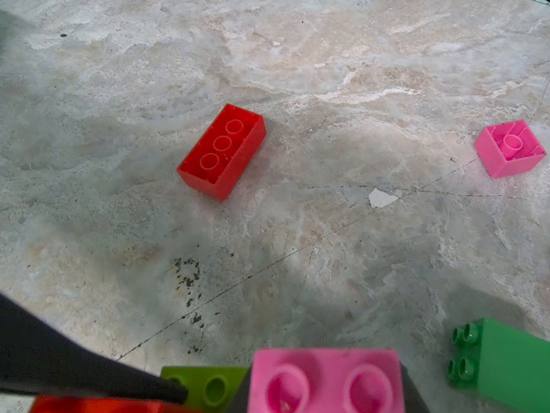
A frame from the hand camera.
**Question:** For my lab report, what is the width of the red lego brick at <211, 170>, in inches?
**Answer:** 1.4 inches

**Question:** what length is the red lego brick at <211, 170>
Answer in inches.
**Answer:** 2.6 inches

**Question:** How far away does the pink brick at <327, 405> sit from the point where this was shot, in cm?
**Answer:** 5.5 centimetres

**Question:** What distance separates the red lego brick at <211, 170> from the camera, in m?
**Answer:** 0.198 metres

